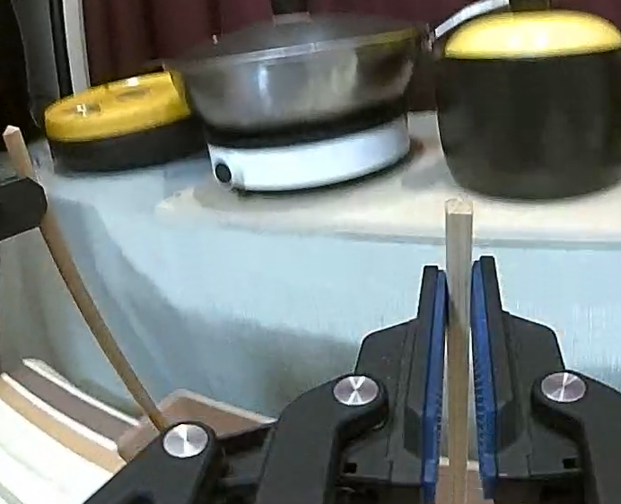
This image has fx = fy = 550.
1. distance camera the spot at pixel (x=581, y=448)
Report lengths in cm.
6.8 centimeters
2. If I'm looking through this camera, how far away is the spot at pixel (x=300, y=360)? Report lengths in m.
0.511 meters
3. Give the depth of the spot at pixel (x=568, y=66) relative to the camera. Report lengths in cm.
43.6 centimeters
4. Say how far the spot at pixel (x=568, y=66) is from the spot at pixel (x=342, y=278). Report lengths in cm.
28.6 centimeters
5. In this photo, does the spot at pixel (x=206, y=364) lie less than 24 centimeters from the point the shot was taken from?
No
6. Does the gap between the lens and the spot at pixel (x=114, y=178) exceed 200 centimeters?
No
